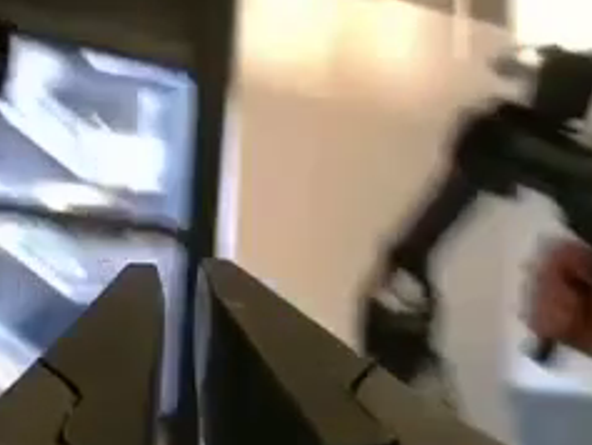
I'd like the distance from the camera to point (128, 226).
2.85 m
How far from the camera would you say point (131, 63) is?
2.85 m
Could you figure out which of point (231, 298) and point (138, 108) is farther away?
Point (138, 108)
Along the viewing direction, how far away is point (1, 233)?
2.62 m
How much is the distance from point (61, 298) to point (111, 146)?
0.57 m
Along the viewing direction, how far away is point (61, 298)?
2.71 m
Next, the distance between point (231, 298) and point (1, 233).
2.72 m
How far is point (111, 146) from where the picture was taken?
2.83 m
